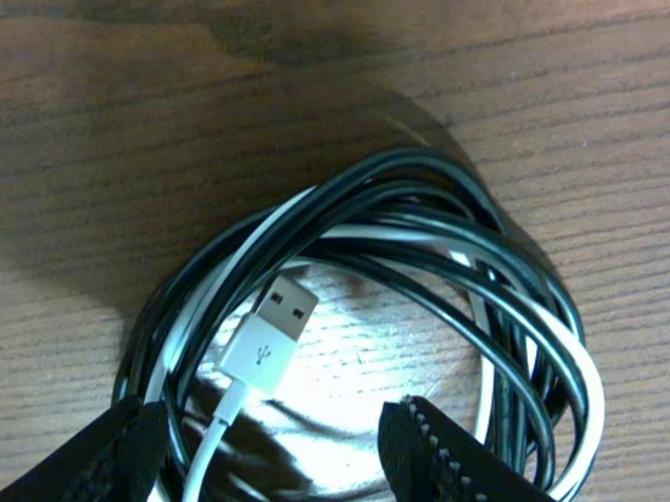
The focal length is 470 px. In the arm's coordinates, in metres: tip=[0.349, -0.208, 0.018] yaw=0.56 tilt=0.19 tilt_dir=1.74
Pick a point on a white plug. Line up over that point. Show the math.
White plug: at (275, 324)
Going straight down, the gripper lands at: (269, 412)
Offset right in the image ≈ 0.002 m
Offset up in the image ≈ 0.016 m
Image right, in the arm's axes = (cos(yaw), sin(yaw)) = (cos(0.56), sin(0.56)) = (0.847, 0.531)
Image up, in the arm's axes = (-sin(yaw), cos(yaw)) = (-0.531, 0.847)
Move = offset right × image right + offset up × image up = 0.002 × (0.847, 0.531) + 0.016 × (-0.531, 0.847) = (-0.007, 0.015) m
Goal = tip + move = (0.349, -0.208) + (-0.007, 0.015) = (0.342, -0.193) m
Distance to move = √((-0.007)² + 0.015²) = 0.017 m
Lined up already (within 0.02 m)? 0.017 < 0.02, so yes
